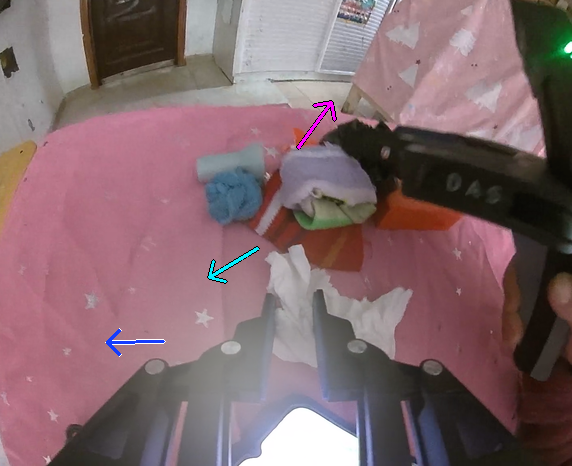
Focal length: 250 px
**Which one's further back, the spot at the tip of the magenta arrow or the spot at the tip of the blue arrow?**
That's the spot at the tip of the magenta arrow.

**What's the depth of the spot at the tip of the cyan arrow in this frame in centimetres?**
It's about 13.7 cm away.

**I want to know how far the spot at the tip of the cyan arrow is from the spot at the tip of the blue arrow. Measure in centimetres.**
approx 7.4 cm

